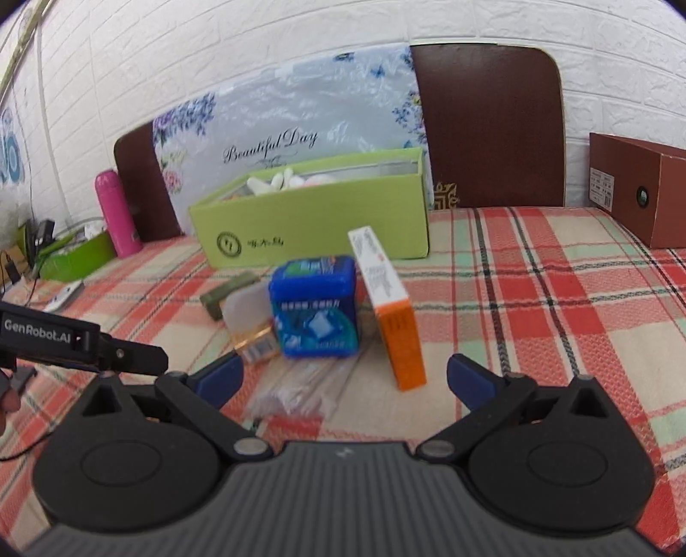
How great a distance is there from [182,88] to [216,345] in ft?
1.630

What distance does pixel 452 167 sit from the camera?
41.5 centimetres

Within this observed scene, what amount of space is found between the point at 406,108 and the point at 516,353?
348 mm

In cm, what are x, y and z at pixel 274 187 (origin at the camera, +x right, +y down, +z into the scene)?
(-10.4, -13.4, 45.7)

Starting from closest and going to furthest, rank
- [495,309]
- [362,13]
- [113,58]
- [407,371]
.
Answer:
[407,371]
[495,309]
[362,13]
[113,58]

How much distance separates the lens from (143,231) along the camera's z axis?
2.055 ft

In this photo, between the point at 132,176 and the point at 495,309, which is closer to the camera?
the point at 495,309

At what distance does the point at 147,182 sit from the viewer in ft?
1.822

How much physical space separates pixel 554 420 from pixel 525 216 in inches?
14.38

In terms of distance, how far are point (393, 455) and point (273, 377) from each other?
16.1 cm

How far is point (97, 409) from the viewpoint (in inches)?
2.44

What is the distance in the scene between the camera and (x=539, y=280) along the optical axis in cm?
25.0

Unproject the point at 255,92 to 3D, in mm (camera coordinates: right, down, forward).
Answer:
(-137, -287, 422)

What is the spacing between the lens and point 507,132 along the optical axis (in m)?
0.366

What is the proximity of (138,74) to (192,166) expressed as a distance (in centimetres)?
27.3

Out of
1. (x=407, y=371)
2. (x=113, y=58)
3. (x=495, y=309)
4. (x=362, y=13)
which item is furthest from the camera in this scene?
(x=113, y=58)

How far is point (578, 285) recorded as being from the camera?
23.0 cm

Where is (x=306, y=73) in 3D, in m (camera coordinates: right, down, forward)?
(-0.054, -0.296, 0.393)

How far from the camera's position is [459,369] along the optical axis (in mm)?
112

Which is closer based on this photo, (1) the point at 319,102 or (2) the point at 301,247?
(2) the point at 301,247

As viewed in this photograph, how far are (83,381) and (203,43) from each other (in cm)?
55.0

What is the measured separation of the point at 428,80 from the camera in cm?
36.2

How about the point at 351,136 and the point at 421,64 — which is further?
the point at 351,136
